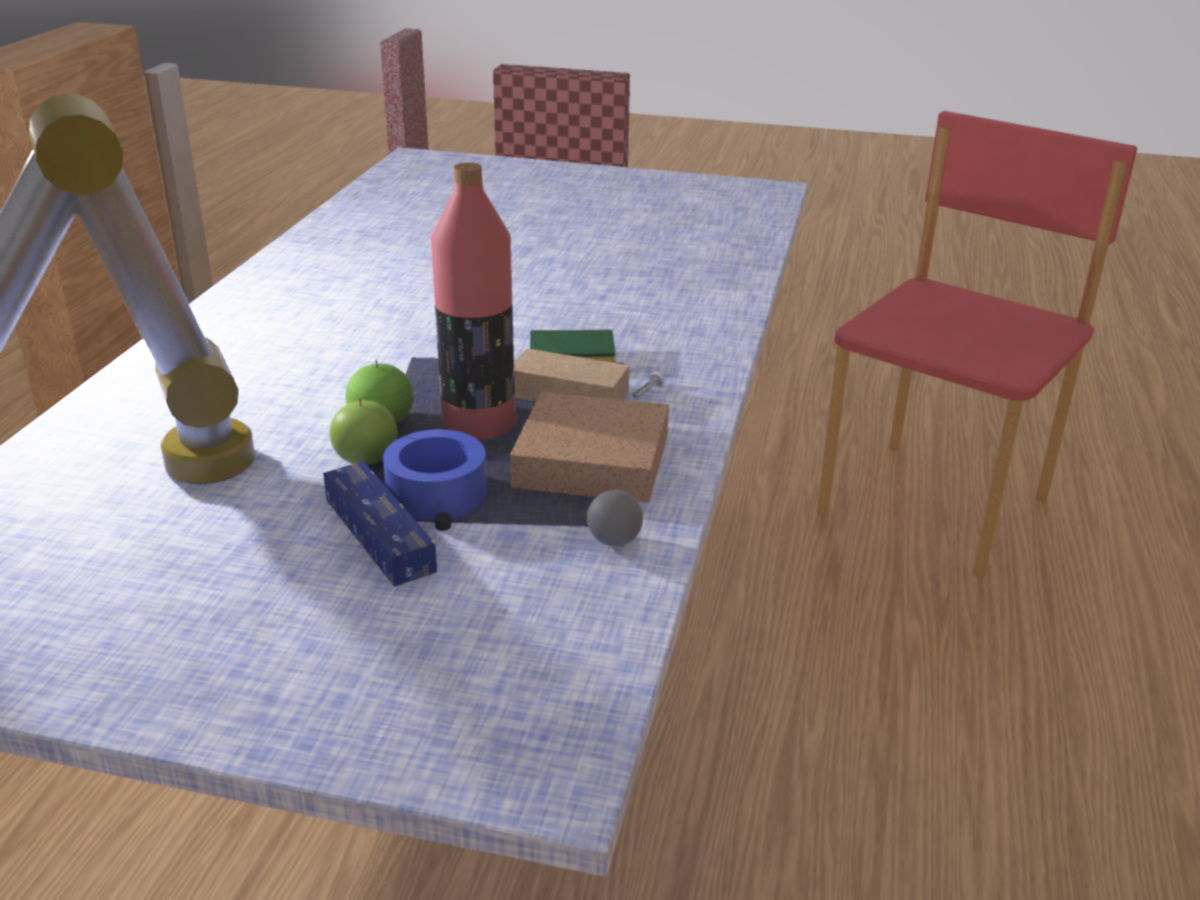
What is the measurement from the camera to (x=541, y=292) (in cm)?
178.4

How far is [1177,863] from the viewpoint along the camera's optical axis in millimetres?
1944

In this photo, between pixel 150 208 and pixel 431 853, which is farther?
pixel 150 208

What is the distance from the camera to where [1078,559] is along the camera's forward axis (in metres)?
2.664

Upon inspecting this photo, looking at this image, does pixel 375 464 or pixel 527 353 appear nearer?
pixel 375 464

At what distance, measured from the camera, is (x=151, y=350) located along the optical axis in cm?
125.7

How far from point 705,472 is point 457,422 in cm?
29.4

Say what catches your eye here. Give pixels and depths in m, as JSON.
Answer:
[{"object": "ball", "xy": [615, 518], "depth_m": 1.193}]

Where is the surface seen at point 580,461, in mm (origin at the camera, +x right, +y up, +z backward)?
(-21, -12, -1288)

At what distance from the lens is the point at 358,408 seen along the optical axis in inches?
52.30

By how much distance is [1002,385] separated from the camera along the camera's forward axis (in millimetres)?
2382

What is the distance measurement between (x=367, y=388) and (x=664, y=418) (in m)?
0.342

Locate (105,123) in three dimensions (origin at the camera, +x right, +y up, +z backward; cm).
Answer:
(-45.7, 30.2, -111.6)

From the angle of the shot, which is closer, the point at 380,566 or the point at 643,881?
the point at 380,566

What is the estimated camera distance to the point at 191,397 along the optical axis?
1269 mm

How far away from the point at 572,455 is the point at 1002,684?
136.1 centimetres

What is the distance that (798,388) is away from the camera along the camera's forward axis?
131.74 inches

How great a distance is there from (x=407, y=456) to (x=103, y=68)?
1.857m
